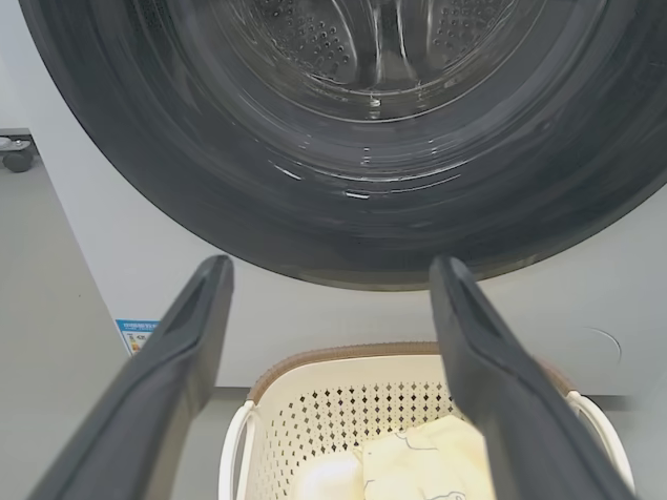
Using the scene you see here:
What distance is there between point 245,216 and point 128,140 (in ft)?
0.344

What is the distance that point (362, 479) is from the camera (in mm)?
492

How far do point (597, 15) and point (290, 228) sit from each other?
0.265m

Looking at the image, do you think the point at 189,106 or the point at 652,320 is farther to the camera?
the point at 652,320

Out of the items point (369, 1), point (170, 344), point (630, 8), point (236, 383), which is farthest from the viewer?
point (236, 383)

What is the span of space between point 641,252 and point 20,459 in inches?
26.00

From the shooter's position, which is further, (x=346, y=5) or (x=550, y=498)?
(x=346, y=5)

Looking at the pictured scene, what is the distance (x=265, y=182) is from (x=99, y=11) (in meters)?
0.166

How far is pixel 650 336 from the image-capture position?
0.507 meters

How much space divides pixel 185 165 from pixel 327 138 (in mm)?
116

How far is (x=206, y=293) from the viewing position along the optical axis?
9.5 cm

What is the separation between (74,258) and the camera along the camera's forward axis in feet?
2.785

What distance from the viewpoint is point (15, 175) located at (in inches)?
43.42

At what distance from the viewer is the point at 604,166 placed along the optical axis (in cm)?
35.2

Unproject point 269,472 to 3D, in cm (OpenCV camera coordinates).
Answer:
(-5.7, 19.7, 48.1)

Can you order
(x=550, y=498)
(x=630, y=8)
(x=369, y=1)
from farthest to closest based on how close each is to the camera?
(x=369, y=1)
(x=630, y=8)
(x=550, y=498)

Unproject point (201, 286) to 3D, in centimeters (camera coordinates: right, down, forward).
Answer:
(-2.4, 0.7, 9.7)

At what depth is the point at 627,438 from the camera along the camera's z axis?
558 mm

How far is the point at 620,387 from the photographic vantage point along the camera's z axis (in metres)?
0.561

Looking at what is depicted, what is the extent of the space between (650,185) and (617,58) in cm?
9.0

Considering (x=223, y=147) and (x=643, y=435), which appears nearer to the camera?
(x=223, y=147)

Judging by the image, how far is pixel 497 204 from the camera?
0.385m

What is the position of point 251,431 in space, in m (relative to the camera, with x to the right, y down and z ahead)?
(-0.070, 0.153, 0.457)
